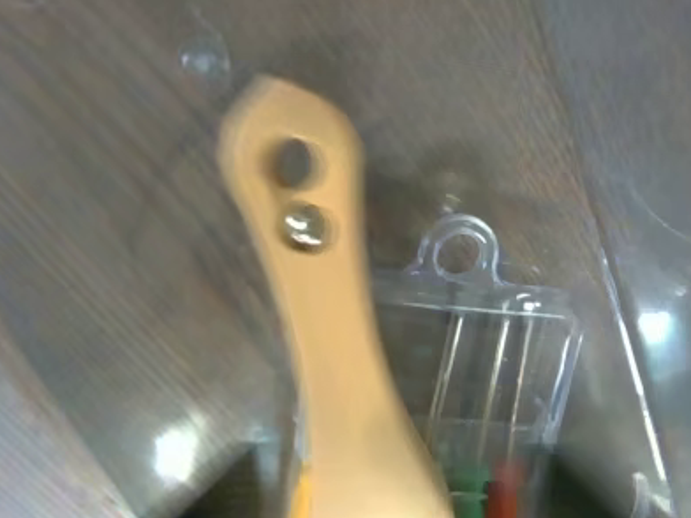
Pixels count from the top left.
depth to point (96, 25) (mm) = 143
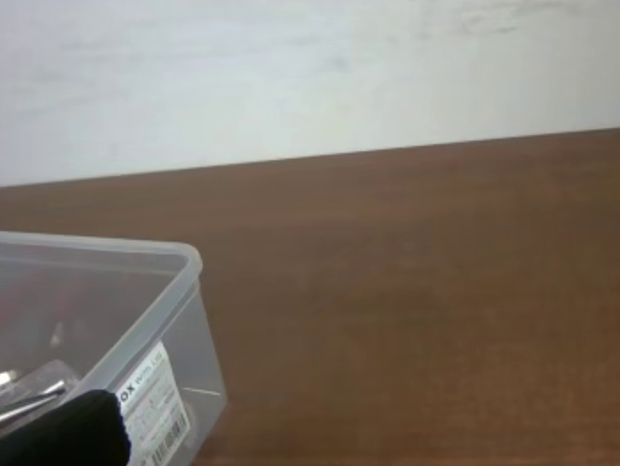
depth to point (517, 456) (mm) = 272
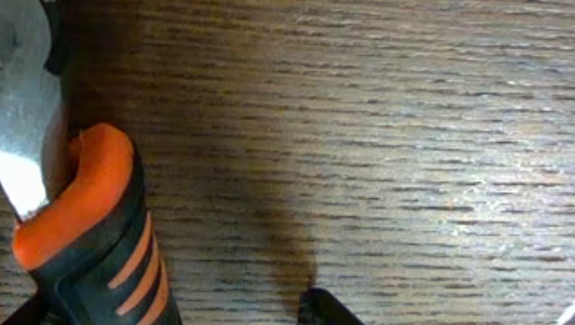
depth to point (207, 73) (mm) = 77
